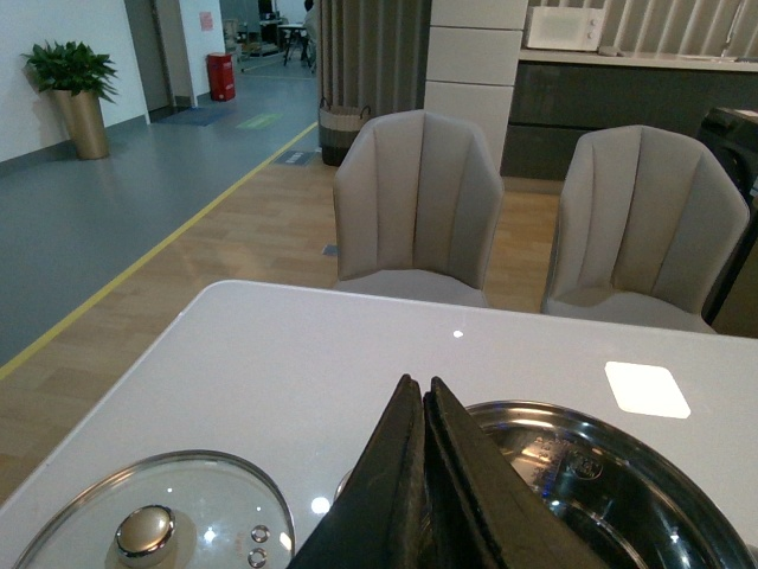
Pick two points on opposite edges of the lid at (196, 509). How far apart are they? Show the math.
Real size: about 21.9 cm
Edges: (63, 509), (288, 509)
Size in the image = 288 - 63 = 225 px
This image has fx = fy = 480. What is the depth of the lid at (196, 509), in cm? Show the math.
Depth = focal length * real size / size in the image = 480 * 21.9 / 225 = 46.7 cm
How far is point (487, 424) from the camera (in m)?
0.389
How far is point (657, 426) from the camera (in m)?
0.590
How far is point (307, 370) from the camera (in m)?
0.663
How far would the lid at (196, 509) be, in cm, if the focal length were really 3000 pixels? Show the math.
Depth = focal length * real size / size in the image = 3000 * 21.9 / 225 = 292.0 cm
